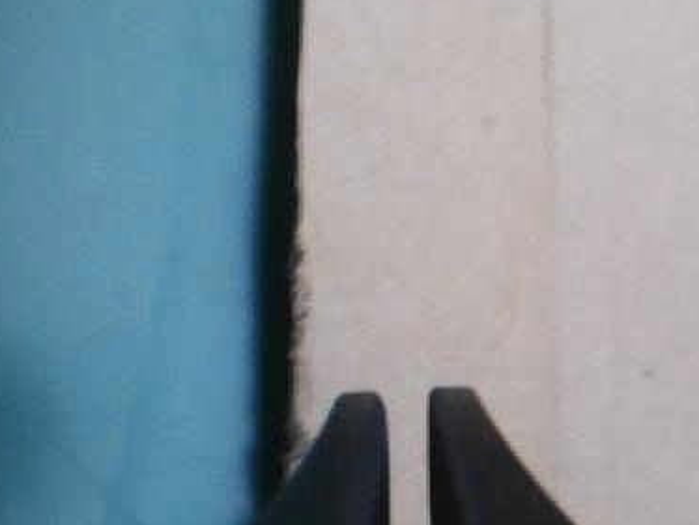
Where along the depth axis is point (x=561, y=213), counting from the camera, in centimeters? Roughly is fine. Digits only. 33
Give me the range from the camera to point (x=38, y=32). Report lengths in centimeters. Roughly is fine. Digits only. 24
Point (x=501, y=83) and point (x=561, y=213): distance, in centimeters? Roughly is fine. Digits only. 5
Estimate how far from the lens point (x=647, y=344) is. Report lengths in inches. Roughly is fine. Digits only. 13
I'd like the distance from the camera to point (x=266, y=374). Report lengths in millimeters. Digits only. 263
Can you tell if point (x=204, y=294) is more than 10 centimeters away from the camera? yes
